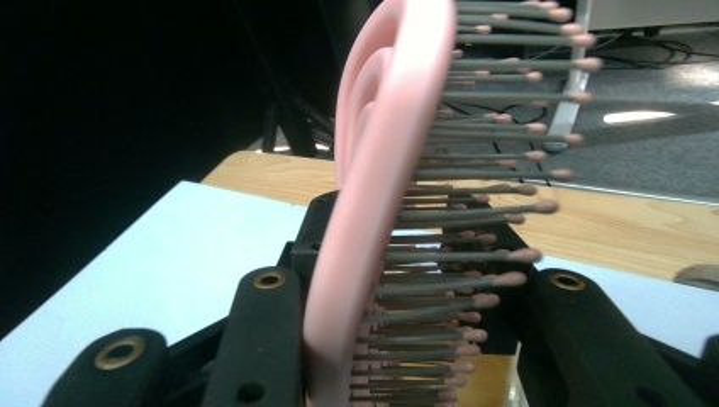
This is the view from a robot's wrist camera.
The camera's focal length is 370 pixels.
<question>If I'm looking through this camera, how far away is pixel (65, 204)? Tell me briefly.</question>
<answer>Pixel (65, 204) is at a depth of 94.3 centimetres.</answer>
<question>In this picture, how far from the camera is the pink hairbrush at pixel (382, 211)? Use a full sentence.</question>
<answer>From the lens, the pink hairbrush at pixel (382, 211) is about 5.6 centimetres away.</answer>
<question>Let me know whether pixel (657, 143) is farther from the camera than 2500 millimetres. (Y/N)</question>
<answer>N.</answer>
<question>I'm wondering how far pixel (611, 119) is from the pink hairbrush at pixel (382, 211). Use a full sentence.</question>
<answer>The segment joining the pink hairbrush at pixel (382, 211) and pixel (611, 119) has a length of 150.4 centimetres.</answer>
